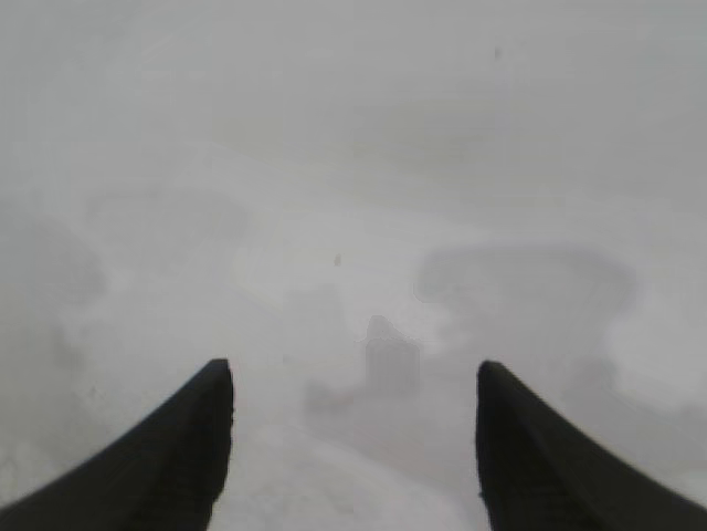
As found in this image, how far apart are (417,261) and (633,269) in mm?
97

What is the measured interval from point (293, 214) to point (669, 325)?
18.7cm

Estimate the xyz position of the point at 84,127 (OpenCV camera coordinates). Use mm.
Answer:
(-172, -79, 360)

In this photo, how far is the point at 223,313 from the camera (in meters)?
0.306

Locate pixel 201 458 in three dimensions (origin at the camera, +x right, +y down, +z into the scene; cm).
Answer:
(-2.7, 3.6, 9.9)

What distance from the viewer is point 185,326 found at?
31.1 centimetres

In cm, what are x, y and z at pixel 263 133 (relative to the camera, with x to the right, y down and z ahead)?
(-5.3, -6.8, 32.2)

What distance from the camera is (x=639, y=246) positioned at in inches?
10.07

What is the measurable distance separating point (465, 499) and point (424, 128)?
18.0cm

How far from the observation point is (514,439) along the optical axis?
9.8 centimetres

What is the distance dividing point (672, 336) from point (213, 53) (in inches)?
11.34

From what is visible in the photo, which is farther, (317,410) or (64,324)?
(64,324)

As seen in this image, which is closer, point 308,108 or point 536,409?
point 536,409

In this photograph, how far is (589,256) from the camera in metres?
0.261

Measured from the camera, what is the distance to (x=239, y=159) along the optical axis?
0.323 metres

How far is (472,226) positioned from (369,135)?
7.5 cm

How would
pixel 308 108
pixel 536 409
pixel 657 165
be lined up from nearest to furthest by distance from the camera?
pixel 536 409 → pixel 657 165 → pixel 308 108

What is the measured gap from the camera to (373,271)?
0.943 feet

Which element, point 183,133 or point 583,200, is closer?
point 583,200

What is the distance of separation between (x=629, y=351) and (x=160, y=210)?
0.256 meters

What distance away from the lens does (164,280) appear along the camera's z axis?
0.321 m

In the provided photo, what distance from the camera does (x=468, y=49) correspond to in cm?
30.0

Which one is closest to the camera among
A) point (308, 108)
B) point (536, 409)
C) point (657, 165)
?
point (536, 409)
